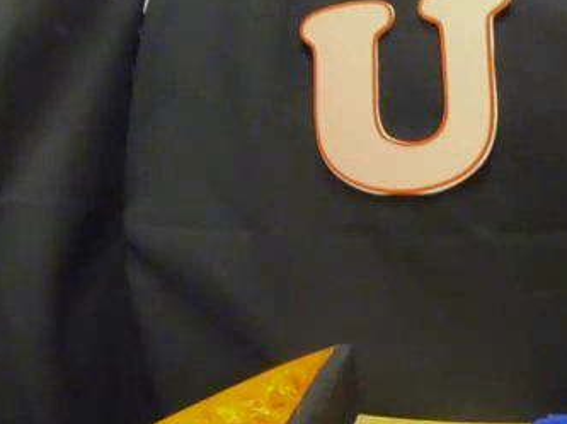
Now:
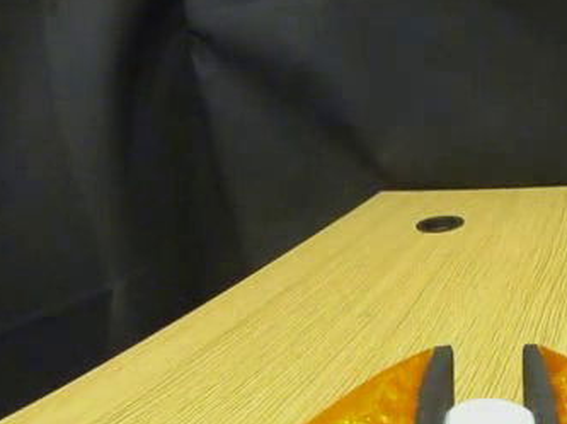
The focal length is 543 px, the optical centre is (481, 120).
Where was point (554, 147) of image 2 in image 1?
[445, 392]
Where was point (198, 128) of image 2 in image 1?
[128, 329]
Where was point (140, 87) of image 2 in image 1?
[78, 291]
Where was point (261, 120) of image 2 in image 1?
[184, 331]
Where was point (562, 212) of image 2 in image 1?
out of view
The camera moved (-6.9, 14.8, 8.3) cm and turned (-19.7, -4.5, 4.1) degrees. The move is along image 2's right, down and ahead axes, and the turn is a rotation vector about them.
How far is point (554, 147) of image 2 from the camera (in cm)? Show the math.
Match in image 1: (445, 392)
Lens distortion: too large to triangulate
Depth by eye ~ 74.0 cm
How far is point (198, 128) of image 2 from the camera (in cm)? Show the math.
Match in image 1: (128, 329)
Lens distortion: too large to triangulate
Depth by eye ~ 74.6 cm
